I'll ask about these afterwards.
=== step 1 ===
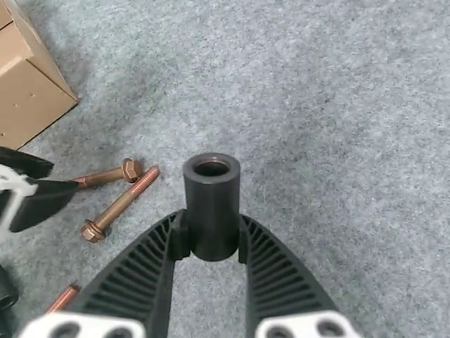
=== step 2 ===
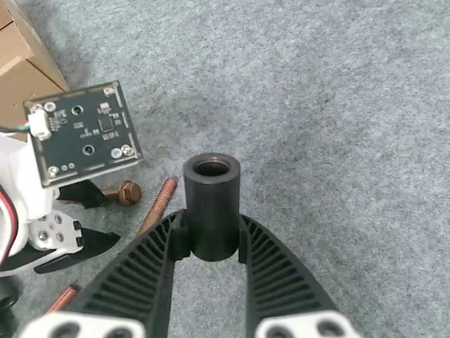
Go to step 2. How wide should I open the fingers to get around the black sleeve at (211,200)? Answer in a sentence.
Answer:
The true width of the black sleeve at (211,200) is 2.0 cm.
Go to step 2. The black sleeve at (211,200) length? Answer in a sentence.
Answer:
The overall length of the black sleeve at (211,200) works out to 4.3 cm.
